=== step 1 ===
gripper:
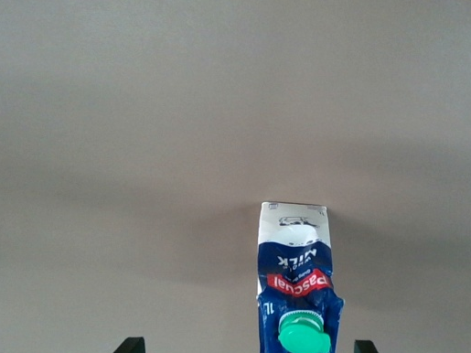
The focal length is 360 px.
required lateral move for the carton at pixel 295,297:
Right
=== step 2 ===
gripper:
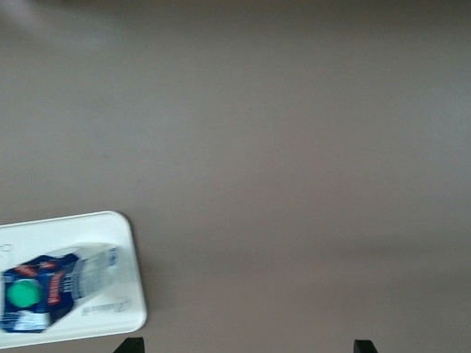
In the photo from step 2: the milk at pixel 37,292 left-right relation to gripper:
Left
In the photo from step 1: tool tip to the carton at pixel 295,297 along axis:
90 millimeters
